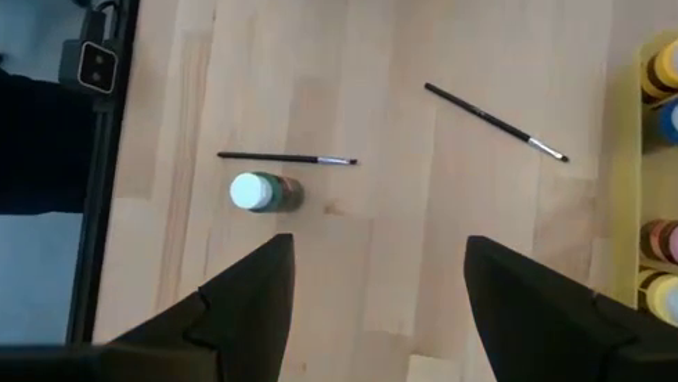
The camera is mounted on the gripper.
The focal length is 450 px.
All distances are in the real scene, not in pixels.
need distance point (458, 302) to point (313, 217)
Tell me briefly.
=> Roughly 15.3 cm.
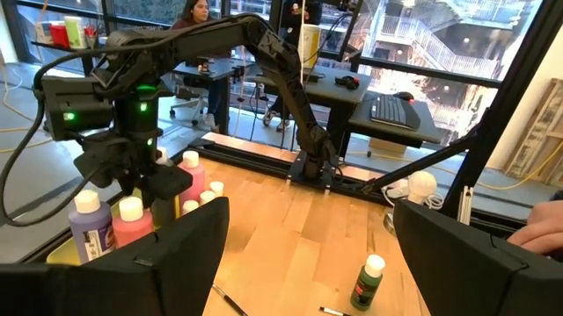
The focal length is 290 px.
need distance point (170, 93) to point (120, 98)
Tell me briefly.
=> Roughly 6.8 cm.
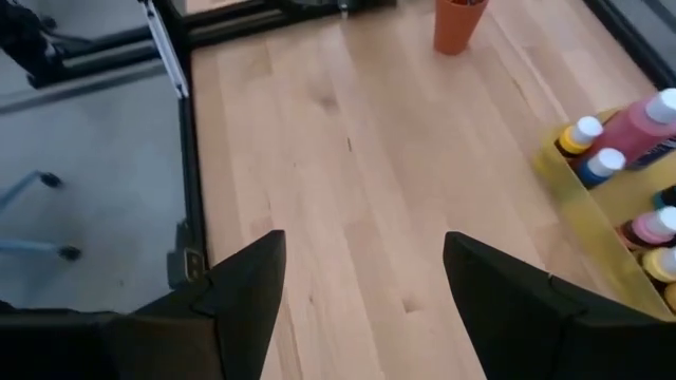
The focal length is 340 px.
need distance point (252, 365) to point (482, 346)
Tell me briefly.
=> Roughly 5.6 cm.
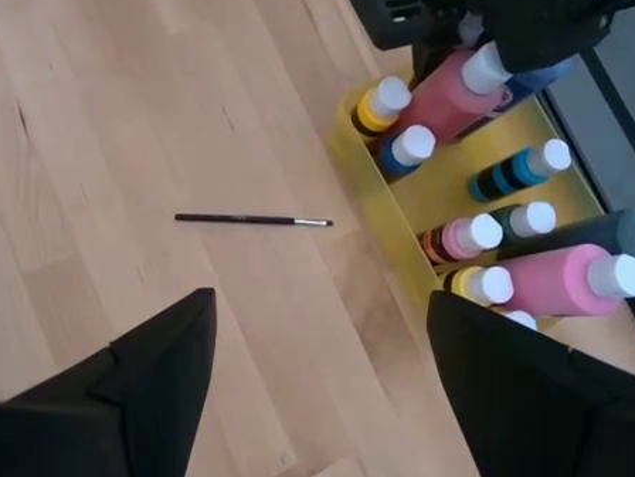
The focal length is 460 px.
need distance point (192, 173) to point (522, 205)
Tell me briefly.
=> Roughly 27.9 cm.
